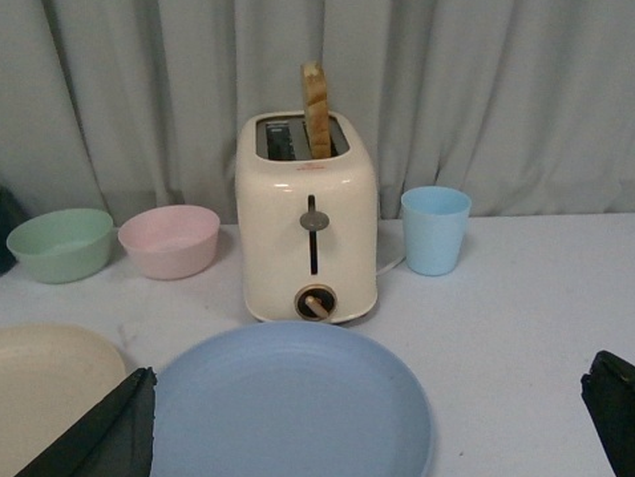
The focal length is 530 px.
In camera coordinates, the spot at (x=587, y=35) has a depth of 23.4 inches.
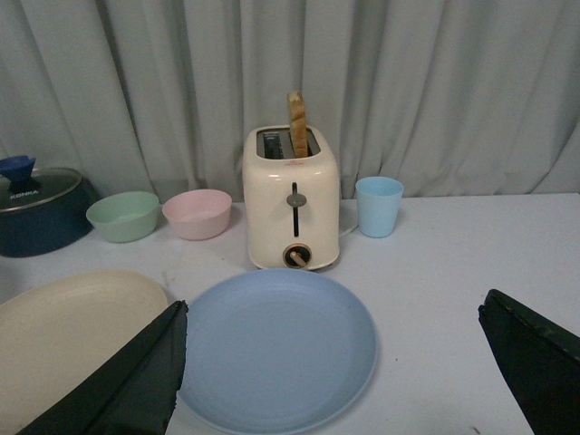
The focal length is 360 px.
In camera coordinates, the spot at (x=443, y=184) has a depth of 28.0 inches.
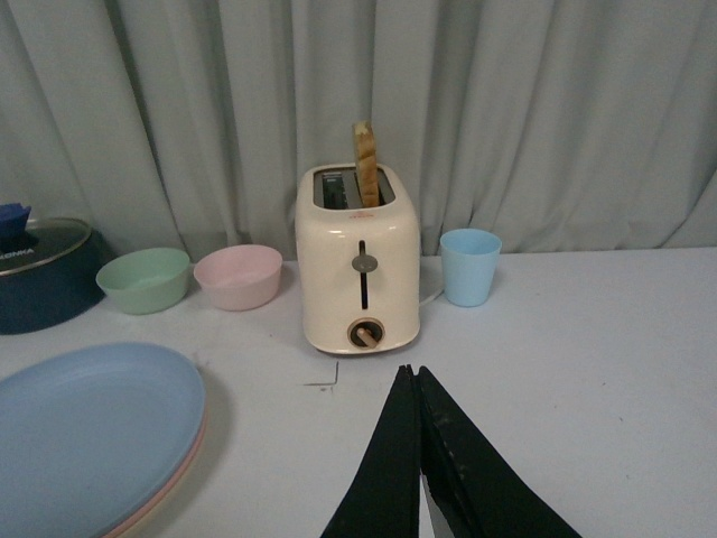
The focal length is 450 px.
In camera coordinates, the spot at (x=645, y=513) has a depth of 13.5 inches.
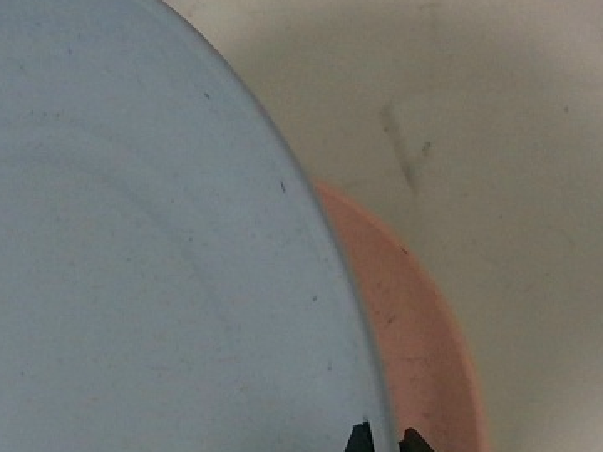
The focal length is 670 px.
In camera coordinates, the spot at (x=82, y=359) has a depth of 5.4 inches.
